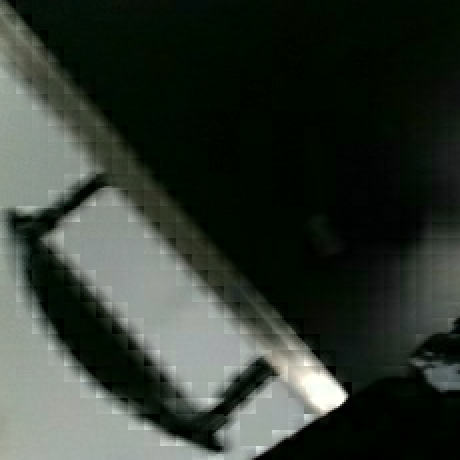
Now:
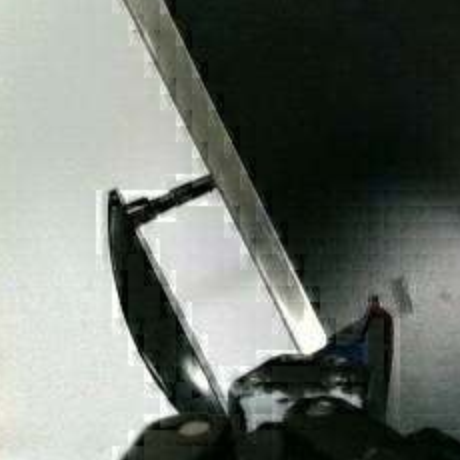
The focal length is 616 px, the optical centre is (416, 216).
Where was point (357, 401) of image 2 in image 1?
on the gripper
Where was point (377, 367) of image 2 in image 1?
on the gripper
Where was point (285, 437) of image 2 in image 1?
on the gripper
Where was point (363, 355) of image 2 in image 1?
on the gripper
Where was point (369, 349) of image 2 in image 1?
on the gripper
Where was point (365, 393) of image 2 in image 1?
on the gripper
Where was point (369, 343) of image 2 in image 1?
on the gripper
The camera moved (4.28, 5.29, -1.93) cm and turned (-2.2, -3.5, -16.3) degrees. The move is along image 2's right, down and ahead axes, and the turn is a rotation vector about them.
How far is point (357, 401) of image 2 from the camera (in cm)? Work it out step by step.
Match in image 1: it moves with the camera, so can't triangulate
Depth by eye: about 10.9 cm
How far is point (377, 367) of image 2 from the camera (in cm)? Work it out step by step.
Match in image 1: it moves with the camera, so can't triangulate
Depth by eye: about 12.2 cm
